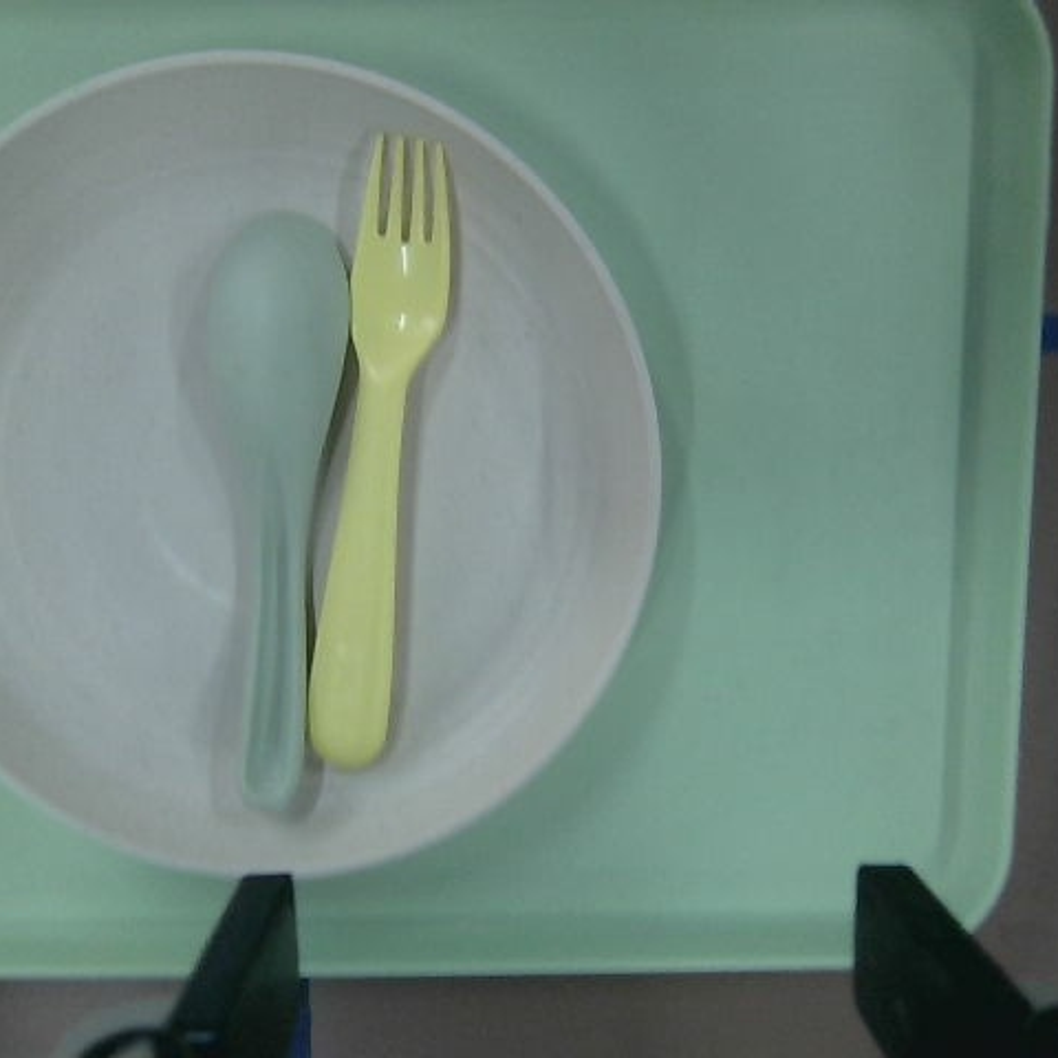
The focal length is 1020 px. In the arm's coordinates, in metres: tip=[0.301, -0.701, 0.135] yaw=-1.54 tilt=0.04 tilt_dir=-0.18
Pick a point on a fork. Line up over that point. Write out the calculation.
Fork: pixel (404, 241)
Going straight down, the gripper lands at: (537, 711)
Error right in the image ≈ -0.032 m
Error up in the image ≈ 0.127 m
Image right, in the arm's axes = (cos(yaw), sin(yaw)) = (cos(-1.54), sin(-1.54)) = (0.031, -1.000)
Image up, in the arm's axes = (-sin(yaw), cos(yaw)) = (1.000, 0.031)
Move = error right * image right + error up * image up = -0.032 * (0.031, -1.000) + 0.127 * (1.000, 0.031) = (0.126, 0.036) m
New position = tip + move = (0.301, -0.701) + (0.126, 0.036) = (0.427, -0.665) m
Length of the move = sqrt(0.126^2 + 0.036^2) = 0.131 m
Lined up already (within 0.02 m)? 0.131 >= 0.02, so no
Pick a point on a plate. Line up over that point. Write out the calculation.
Plate: pixel (45, 527)
Going straight down, the gripper lands at: (537, 711)
Error right in the image ≈ -0.133 m
Error up in the image ≈ 0.055 m
Image right, in the arm's axes = (cos(yaw), sin(yaw)) = (cos(-1.54), sin(-1.54)) = (0.031, -1.000)
Image up, in the arm's axes = (-sin(yaw), cos(yaw)) = (1.000, 0.031)
Move = error right * image right + error up * image up = -0.133 * (0.031, -1.000) + 0.055 * (1.000, 0.031) = (0.051, 0.135) m
New position = tip + move = (0.301, -0.701) + (0.051, 0.135) = (0.352, -0.566) m
Length of the move = sqrt(0.051^2 + 0.135^2) = 0.144 m
Lined up already (within 0.02 m)? 0.144 >= 0.02, so no
